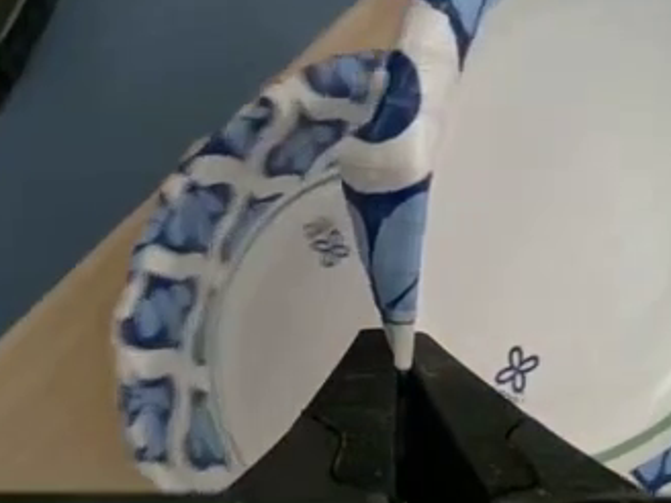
Input: Estimate the true distance between the spot at pixel (72, 88) and the spot at pixel (297, 174). Use m.
Output: 0.224
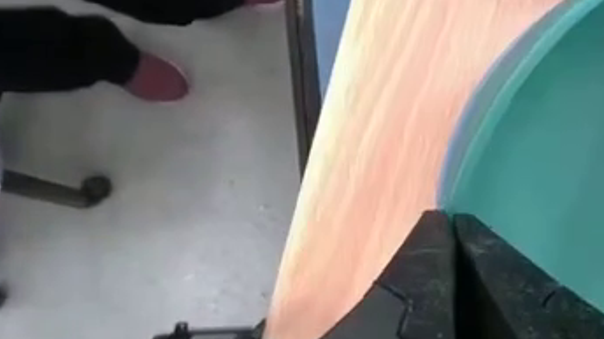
Input: Estimate the true distance between the spot at pixel (253, 106) and the spot at pixel (281, 176). Use m.
Output: 0.169
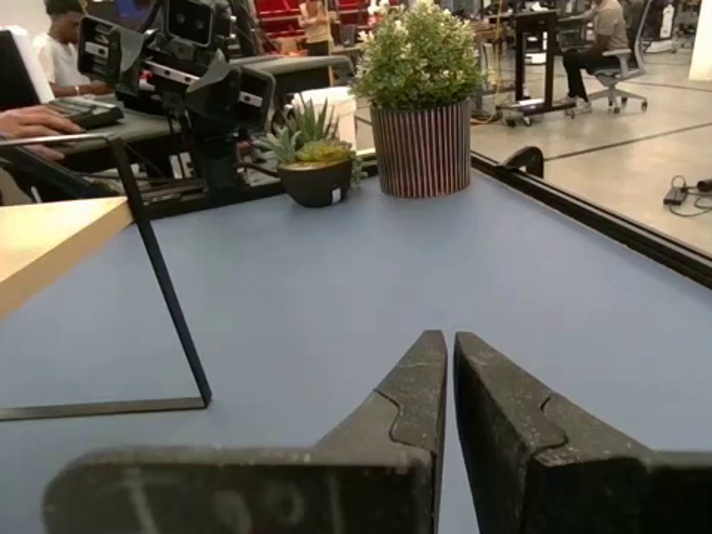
Input: Estimate the true distance between the spot at pixel (663, 218) and the spot at pixel (383, 159). Use m.
Output: 1.489
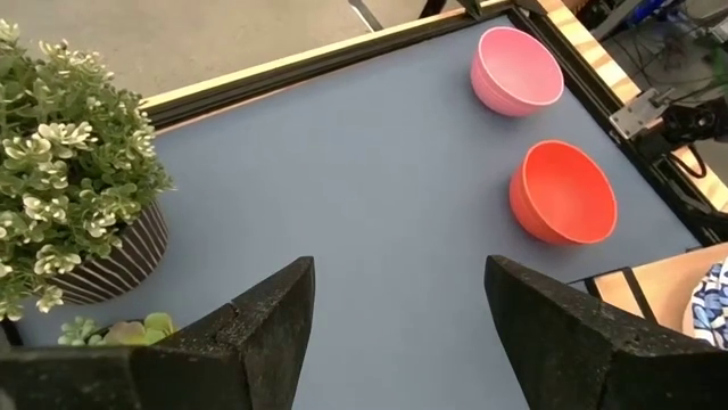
Input: Estimate the true distance between the spot at pixel (30, 138) and the spot at pixel (346, 163). Use m.
Output: 0.327
